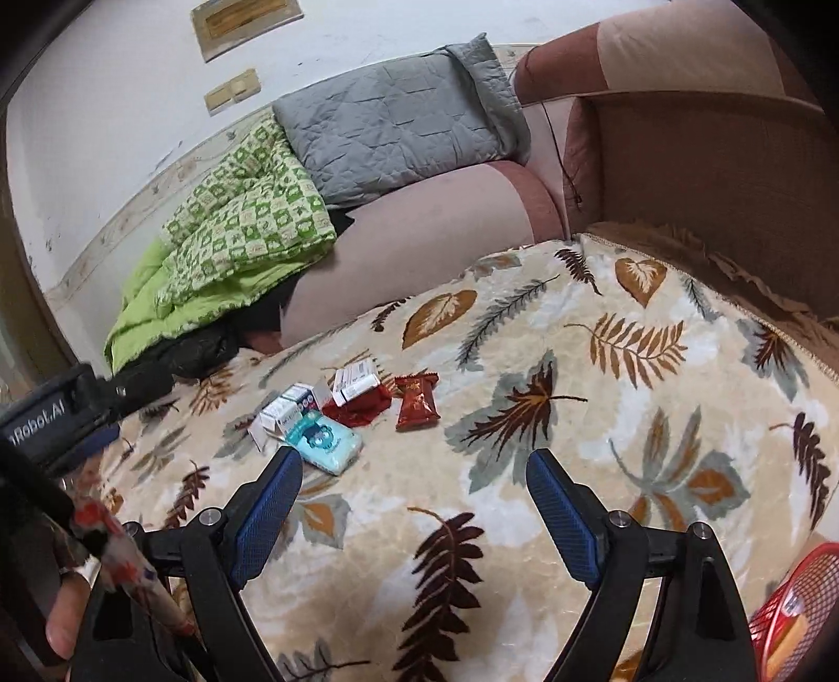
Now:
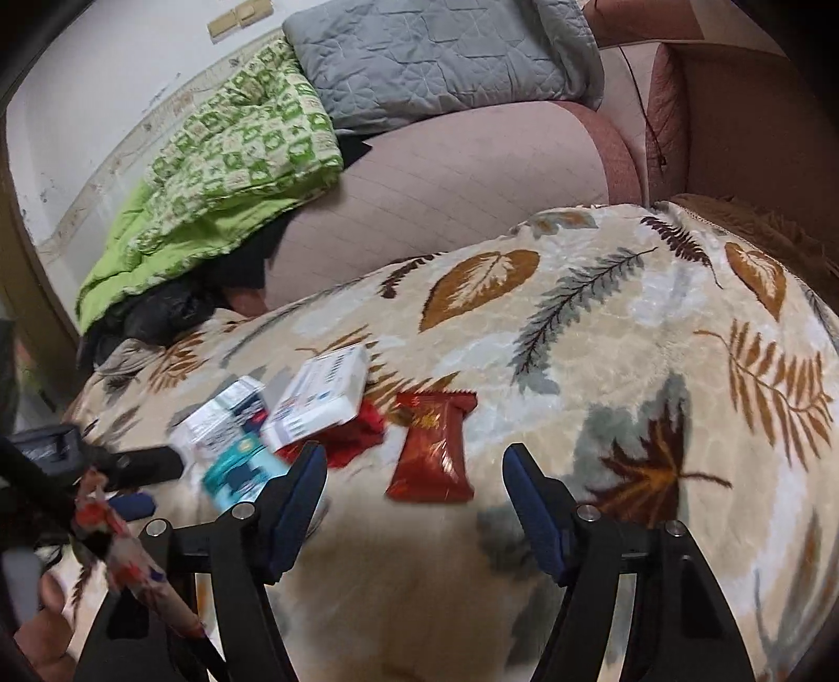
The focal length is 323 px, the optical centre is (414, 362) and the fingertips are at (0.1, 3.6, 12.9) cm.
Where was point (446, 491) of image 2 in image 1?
[426, 418]
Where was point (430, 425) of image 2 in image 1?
[415, 388]
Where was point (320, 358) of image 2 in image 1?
[346, 367]
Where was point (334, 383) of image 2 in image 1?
[365, 371]
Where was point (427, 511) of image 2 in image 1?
[417, 432]
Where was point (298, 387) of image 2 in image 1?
[342, 378]
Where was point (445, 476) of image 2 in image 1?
[425, 410]
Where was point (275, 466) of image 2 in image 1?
[332, 423]
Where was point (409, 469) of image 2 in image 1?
[406, 412]
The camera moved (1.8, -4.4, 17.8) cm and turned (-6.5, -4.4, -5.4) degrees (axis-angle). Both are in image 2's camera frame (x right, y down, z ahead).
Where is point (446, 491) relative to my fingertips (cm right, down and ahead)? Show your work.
Same point in image 1: (426, 418)
Lens distortion: small
Without the rotation = (426, 418) rotated by (6.5, 4.4, 5.4) degrees = (447, 383)
Shift in y = 383 - 491 = -108 px
Pixels from centre = 383 - 362 = 21 px
Depth = (focal length · move down - pixels from centre · move ahead) / shift = (323 · (-4.4) - 21 · 17.8) / (-108) = (-1421.2 - 373.8) / (-108) = -1795 / (-108) = 16.6 cm
Right of the camera ≈ 1.8 cm
Down from the camera ≈ 7.0 cm
From the fingertips = (right, down, depth) - fingertips = (1.8, 7.0, 16.6) - (0.1, 3.6, 12.9) = (1.7, 3.4, 3.7) cm
Between the fingers? no
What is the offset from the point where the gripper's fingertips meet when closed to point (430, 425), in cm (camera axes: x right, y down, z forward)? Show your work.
Same point in image 1: (415, 388)
Lens distortion: small
Without the rotation = (415, 388) rotated by (6.5, 4.4, 5.4) degrees = (439, 353)
Shift in y = 353 - 425 = -72 px
Pixels from centre = 353 - 362 = -9 px
Depth = (focal length · move down - pixels from centre · move ahead) / shift = (323 · (-4.4) - (-9) · 17.8) / (-72) = (-1421.2 - (-160.2)) / (-72) = -1261 / (-72) = 17.5 cm
Right of the camera = (x - centre x) · depth / focal length = (430 - 414) · 17.5 / 323 = 0.9 cm
Down from the camera = (y - centre y) · depth / focal length = (425 - 362) · 17.5 / 323 = 3.4 cm
From the fingertips = (right, down, depth) - fingertips = (0.9, 3.4, 17.5) - (0.1, 3.6, 12.9) = (0.8, -0.2, 4.6) cm
Between the fingers? no
